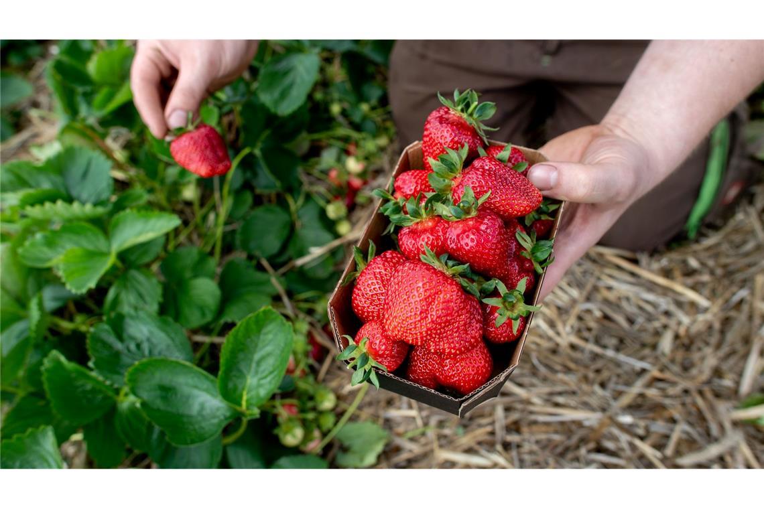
the cardboard punnet seen at column 393, row 379 camera depth = 46.7 cm
dist the cardboard punnet seen at column 393, row 379 to the strawberry seen at column 484, row 182 = 12.3 cm
the strawberry seen at column 484, row 182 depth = 46.1 cm
point column 72, row 173 or point column 278, row 355 in front = point column 278, row 355
point column 383, row 428 to point column 514, row 313 depth separation = 24.0 cm
Euclidean point column 514, row 313–point column 383, row 428 = 27.6 cm
distance between point column 72, row 173 and point column 278, row 355 = 27.0 cm
